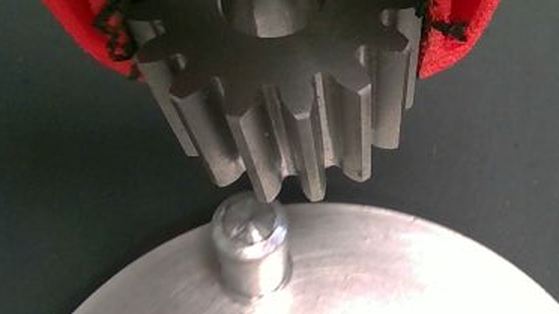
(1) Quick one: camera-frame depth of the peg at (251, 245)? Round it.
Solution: 4 in
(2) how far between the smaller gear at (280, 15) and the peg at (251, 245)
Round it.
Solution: 2 in
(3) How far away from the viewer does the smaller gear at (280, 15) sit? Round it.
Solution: 4 in
